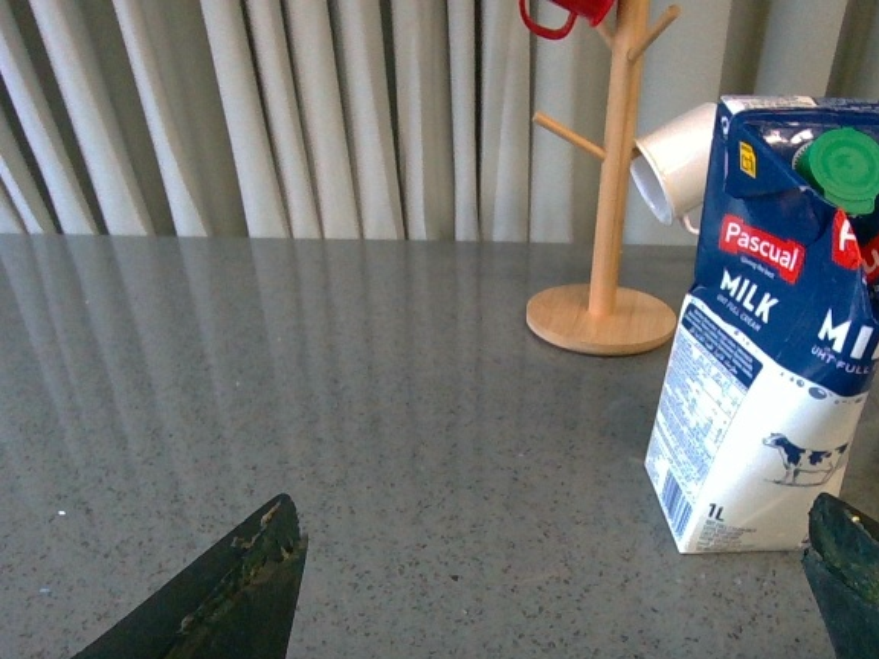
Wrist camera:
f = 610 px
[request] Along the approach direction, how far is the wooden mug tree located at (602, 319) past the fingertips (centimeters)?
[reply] I'd say 39.2 centimetres.
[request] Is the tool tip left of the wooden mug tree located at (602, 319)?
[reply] Yes.
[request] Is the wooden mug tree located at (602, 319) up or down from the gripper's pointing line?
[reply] Go down.
